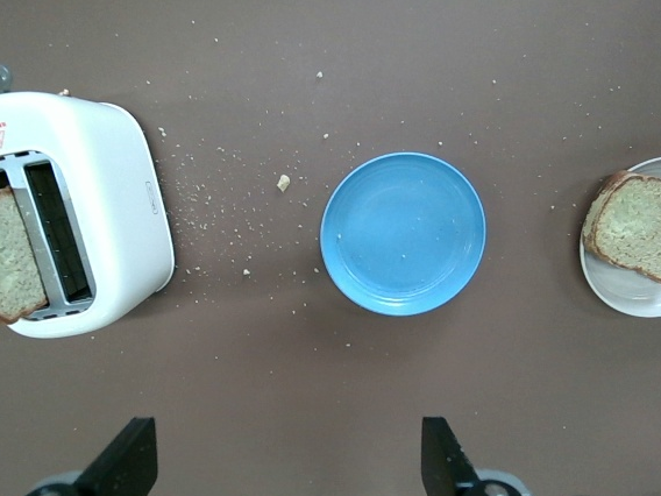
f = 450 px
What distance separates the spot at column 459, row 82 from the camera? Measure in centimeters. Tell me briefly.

Roughly 53.1 centimetres.

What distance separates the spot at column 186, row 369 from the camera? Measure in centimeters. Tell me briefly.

Roughly 59.7 centimetres.

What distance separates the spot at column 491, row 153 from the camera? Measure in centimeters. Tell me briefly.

Roughly 54.8 centimetres.

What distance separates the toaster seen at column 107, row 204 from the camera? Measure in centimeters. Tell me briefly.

Roughly 40.4 centimetres.

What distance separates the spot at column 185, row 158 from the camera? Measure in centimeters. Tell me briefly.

Roughly 54.1 centimetres.

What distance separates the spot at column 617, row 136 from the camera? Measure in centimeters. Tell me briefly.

Roughly 54.8 centimetres.

